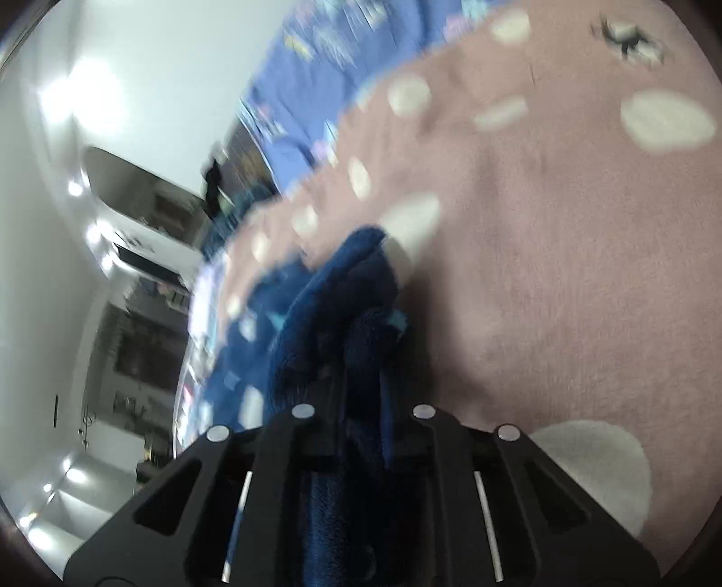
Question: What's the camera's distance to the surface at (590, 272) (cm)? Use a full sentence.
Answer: Measured from the camera, the surface at (590, 272) is 8.3 cm away.

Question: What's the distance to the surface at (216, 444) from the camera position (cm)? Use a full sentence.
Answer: From the look of it, the surface at (216, 444) is 6.1 cm from the camera.

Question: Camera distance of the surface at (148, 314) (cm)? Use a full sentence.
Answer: The photo places the surface at (148, 314) at a depth of 354.6 cm.

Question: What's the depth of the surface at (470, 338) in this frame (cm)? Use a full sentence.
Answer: In this image, the depth of the surface at (470, 338) is roughly 11.8 cm.

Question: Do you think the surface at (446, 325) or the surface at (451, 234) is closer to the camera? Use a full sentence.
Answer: Between the surface at (446, 325) and the surface at (451, 234), the one that comes first in depth is the surface at (446, 325).

